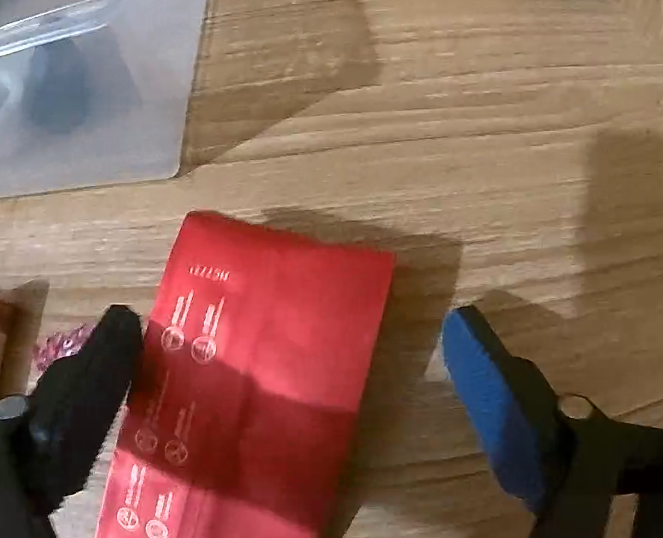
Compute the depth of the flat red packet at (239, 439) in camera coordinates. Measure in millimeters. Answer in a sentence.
In this image, the depth of the flat red packet at (239, 439) is roughly 98 mm.
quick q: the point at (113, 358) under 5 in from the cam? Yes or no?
Yes.
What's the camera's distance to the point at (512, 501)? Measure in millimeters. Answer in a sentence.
The distance from the camera to the point at (512, 501) is 107 mm.
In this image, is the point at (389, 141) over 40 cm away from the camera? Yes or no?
No.
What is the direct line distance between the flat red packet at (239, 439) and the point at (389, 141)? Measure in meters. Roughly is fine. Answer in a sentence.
The Euclidean distance from the flat red packet at (239, 439) to the point at (389, 141) measures 0.11 m.
